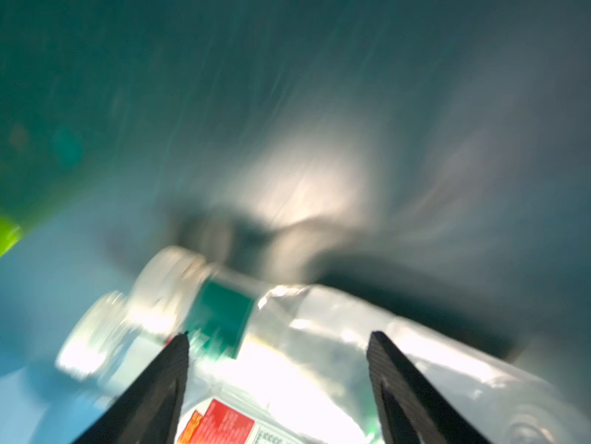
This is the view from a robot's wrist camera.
Prompt: Check if point (296, 188) is closer to camera than point (490, 374). (Y/N)
Response: Y

Prompt: Which is nearer in depth, point (381, 207) or point (120, 188)?
Response: point (381, 207)

Prompt: Guess how far point (335, 196) is from the lens. Answer in cm.
Response: 10 cm

Prompt: Depth estimate for point (561, 263), please. Answer in cm.
Response: 10 cm

Prompt: How far is point (399, 358) from me, looking through this camera? Answer in cm.
Response: 8 cm

